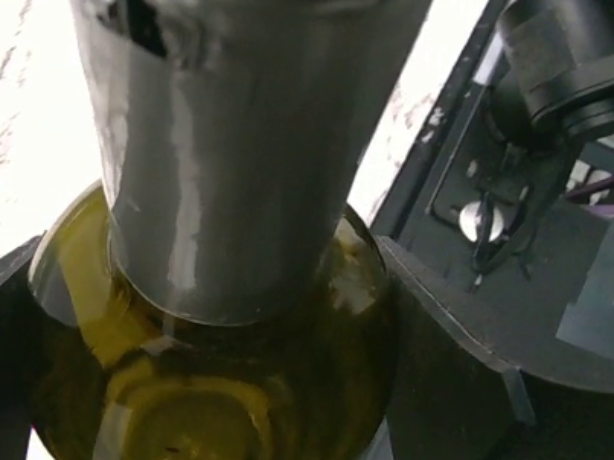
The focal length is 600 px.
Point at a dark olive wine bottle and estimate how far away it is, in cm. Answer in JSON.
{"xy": [194, 427], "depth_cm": 9.6}
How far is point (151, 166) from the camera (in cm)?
6.7
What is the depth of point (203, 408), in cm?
9.6
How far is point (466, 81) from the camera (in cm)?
45.0
